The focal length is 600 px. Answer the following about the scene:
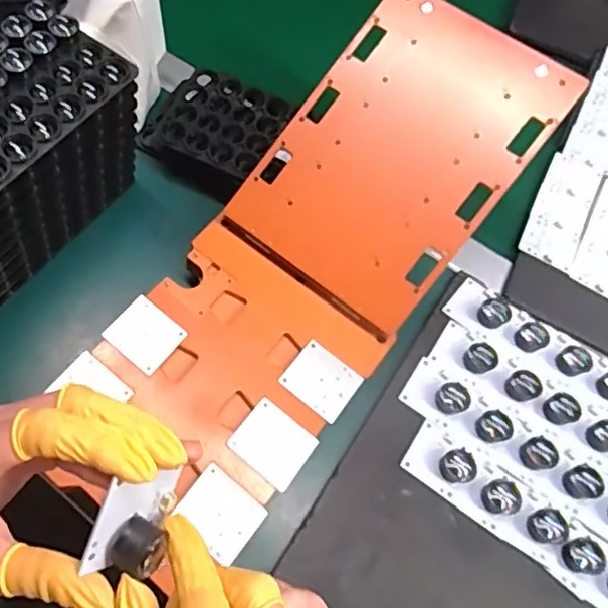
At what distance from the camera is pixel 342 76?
483mm

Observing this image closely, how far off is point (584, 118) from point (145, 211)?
1.512ft

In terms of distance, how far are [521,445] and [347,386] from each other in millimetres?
141

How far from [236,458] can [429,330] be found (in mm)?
202

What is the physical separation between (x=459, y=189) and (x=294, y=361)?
6.94 inches

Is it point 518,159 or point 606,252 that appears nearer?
point 518,159

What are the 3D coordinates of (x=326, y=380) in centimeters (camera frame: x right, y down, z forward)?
(1.1, 5.4, 46.4)

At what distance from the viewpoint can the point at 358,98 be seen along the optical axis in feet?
1.586

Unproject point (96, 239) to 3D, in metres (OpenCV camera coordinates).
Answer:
(-0.189, -0.059, 0.520)

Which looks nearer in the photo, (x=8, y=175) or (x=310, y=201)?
(x=8, y=175)

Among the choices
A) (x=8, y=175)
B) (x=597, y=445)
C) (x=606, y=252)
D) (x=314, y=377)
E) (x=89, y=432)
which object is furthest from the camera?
(x=606, y=252)

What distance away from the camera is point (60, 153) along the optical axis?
38.2 centimetres

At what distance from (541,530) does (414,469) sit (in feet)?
0.293

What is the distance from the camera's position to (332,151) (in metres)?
0.482

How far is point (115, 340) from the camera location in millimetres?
431

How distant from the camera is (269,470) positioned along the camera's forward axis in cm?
42.6

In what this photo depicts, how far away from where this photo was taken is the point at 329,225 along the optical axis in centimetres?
48.1

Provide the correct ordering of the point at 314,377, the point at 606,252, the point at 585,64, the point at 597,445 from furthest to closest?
the point at 585,64 → the point at 606,252 → the point at 597,445 → the point at 314,377

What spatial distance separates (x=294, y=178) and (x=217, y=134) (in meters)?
0.093

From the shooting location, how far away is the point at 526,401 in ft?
1.710

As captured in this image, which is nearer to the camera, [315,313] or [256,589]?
[256,589]

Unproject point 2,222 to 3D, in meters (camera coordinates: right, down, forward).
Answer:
(-0.203, -0.055, 0.371)

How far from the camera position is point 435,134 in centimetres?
48.0
